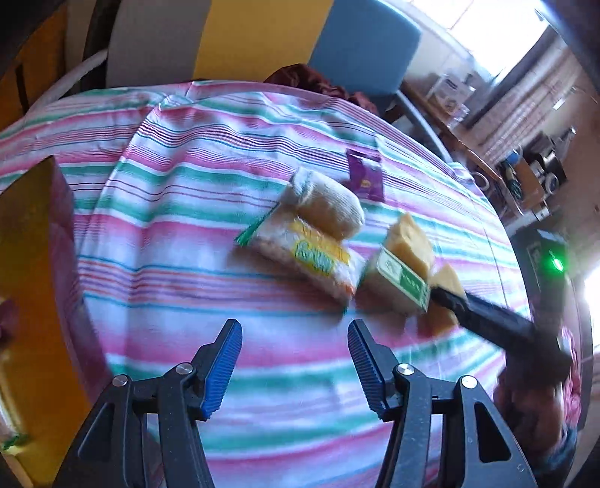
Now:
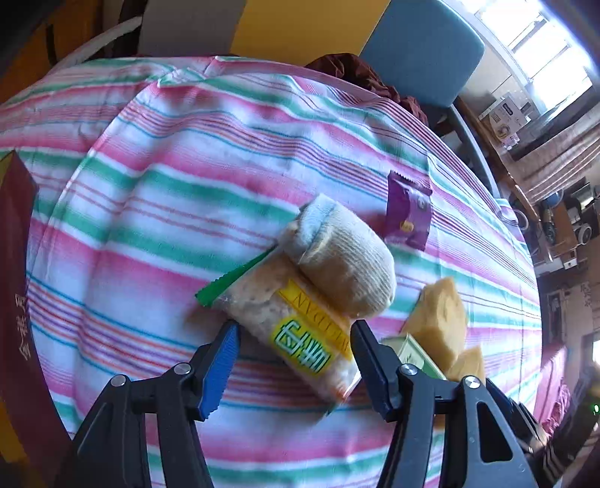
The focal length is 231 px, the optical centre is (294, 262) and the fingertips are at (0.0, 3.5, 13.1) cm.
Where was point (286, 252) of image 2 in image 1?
[287, 202]
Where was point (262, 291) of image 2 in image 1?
[278, 228]
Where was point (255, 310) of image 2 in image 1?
[277, 240]
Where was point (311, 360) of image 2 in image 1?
[321, 265]
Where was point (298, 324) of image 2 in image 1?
[307, 242]
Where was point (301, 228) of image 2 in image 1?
[294, 184]
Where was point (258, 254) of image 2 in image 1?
[269, 210]
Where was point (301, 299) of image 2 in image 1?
[304, 228]
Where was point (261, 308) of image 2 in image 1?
[280, 238]
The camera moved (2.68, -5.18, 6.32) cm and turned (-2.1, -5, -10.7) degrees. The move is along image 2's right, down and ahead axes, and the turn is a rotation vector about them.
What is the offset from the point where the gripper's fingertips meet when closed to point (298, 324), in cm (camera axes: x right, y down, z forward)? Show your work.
In image 1: (307, 242)
Lens distortion: small
Corrected for the turn = (307, 242) rotated by (2.1, 5, 10.7) degrees = (332, 238)
Disparity in y = 238 - 324 = -86 px
Pixels from centre = 238 - 262 = -24 px
Depth = (focal length * move down - pixels from centre * move ahead) / disparity = (231 * (-5.18) - (-24) * 6.32) / (-86) = (-1196.58 - (-151.68)) / (-86) = -1044.9 / (-86) = 12.2 cm
Right of the camera = (x - centre x) * depth / focal length = (298 - 294) * 12.2 / 231 = 0.2 cm
Down from the camera = (y - centre y) * depth / focal length = (324 - 262) * 12.2 / 231 = 3.3 cm
From the fingertips = (right, down, depth) - fingertips = (0.2, 3.3, 12.2) - (0.0, 3.5, 13.1) = (0.2, -0.2, -0.9) cm
Would the fingertips close on that exact spot? yes
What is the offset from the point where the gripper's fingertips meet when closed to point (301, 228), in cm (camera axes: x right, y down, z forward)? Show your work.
In image 1: (294, 184)
Lens distortion: too large to triangulate
Estimated depth ~ 11.8 cm
Right of the camera = (x - centre x) * depth / focal length = (301 - 294) * 11.8 / 231 = 0.4 cm
Down from the camera = (y - centre y) * depth / focal length = (228 - 262) * 11.8 / 231 = -1.7 cm
From the fingertips = (right, down, depth) - fingertips = (0.4, -1.7, 11.8) - (0.0, 3.5, 13.1) = (0.4, -5.2, -1.3) cm
Would the fingertips close on that exact spot? no
